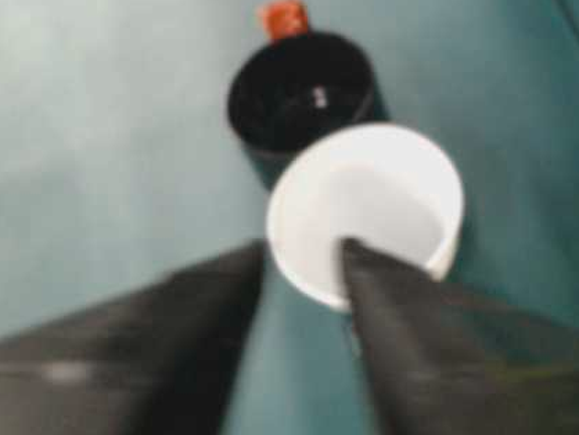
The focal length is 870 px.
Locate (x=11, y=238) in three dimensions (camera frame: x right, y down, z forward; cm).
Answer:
(-15.3, 1.2, 48.4)

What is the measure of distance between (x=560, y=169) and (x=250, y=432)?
188mm

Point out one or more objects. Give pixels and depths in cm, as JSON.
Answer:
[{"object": "white cup", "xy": [369, 196], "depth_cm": 38.9}]

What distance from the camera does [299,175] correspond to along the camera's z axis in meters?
0.37

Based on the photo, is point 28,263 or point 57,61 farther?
point 57,61

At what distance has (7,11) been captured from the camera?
1.952 ft

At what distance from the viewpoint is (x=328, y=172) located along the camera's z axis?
0.38 m

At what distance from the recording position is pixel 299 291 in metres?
0.41

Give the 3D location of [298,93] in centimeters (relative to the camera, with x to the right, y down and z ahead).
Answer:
(0.5, -6.4, 45.0)

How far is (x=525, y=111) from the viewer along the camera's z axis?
1.401 ft

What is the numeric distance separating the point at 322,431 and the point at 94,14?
1.071 ft

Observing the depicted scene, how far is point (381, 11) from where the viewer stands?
1.615 ft

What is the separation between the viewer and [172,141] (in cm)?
48.6

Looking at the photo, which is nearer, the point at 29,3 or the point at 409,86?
the point at 409,86

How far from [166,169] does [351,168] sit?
0.441 feet

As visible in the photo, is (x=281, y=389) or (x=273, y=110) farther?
(x=273, y=110)

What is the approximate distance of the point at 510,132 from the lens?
42.3 centimetres

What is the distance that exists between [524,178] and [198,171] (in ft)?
0.56
